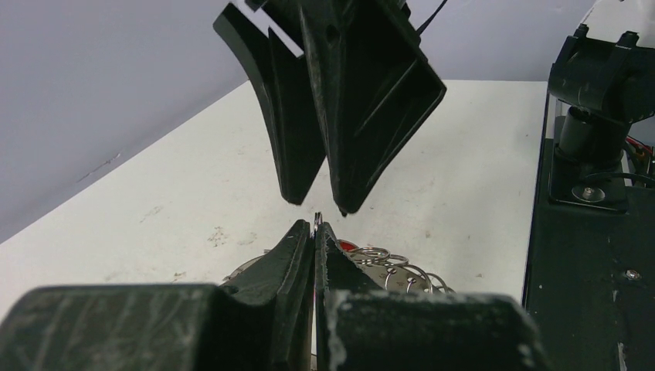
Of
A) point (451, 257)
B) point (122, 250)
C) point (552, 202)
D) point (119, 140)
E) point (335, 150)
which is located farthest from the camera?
point (119, 140)

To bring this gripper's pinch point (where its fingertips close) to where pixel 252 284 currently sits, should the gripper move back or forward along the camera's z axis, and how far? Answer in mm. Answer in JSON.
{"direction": "back", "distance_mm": 72}

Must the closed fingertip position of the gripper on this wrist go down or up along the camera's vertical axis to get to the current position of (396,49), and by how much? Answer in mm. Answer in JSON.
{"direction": "up", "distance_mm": 84}

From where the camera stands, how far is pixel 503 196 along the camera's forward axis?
401 mm

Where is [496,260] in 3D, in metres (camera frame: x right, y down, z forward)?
(0.171, 0.071, 0.333)

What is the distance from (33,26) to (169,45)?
0.809 feet

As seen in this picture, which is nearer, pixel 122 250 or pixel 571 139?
pixel 571 139

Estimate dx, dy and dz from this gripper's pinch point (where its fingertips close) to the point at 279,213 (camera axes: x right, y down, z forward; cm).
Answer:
(-5.7, 1.5, 30.2)

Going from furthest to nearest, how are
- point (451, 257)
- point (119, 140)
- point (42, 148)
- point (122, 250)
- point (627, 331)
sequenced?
point (119, 140) > point (42, 148) > point (122, 250) > point (451, 257) > point (627, 331)

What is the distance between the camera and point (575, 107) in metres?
0.378

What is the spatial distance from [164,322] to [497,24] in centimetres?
75.7

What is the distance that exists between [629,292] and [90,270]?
23.13 inches

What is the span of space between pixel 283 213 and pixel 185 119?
1.674 ft

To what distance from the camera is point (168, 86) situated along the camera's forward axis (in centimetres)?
76.2

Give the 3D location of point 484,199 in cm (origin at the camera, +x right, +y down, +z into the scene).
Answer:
(19.3, 1.1, 40.4)

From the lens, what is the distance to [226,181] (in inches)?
21.30

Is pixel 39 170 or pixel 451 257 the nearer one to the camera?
pixel 451 257

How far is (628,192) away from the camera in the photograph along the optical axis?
0.367 meters

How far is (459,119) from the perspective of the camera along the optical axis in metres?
0.557

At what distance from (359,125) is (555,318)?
10.03 inches

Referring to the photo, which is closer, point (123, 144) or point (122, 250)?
point (122, 250)

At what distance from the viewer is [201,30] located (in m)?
0.803

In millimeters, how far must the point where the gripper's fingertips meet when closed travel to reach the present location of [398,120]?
72

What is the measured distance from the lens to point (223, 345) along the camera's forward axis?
41 mm

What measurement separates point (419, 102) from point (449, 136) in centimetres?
38.0

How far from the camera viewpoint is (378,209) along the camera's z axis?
423mm

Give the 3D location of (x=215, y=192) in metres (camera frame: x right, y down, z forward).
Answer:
(-0.172, 0.004, 0.523)
